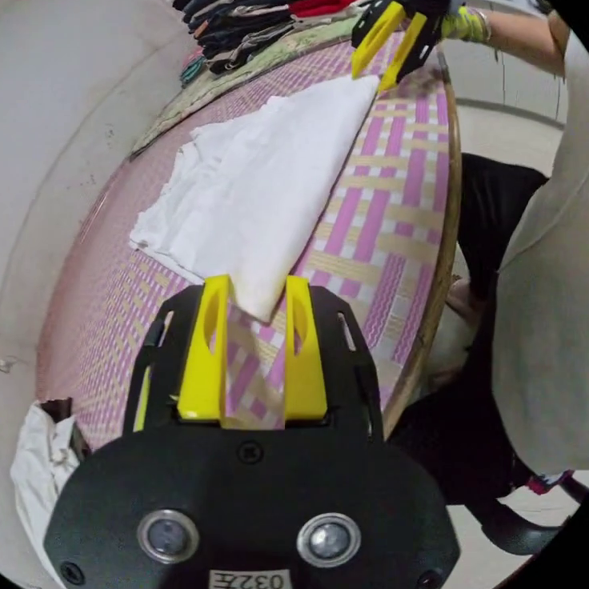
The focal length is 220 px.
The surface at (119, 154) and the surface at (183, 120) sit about 1155 mm from each other.
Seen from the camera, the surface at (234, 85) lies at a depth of 646 mm.
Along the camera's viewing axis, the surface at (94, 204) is 1390 mm out.
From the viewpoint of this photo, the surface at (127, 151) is 1429 mm away.
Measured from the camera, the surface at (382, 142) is 233 mm away.
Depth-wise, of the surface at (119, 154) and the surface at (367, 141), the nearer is the surface at (367, 141).
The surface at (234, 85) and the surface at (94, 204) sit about 1732 mm from each other.
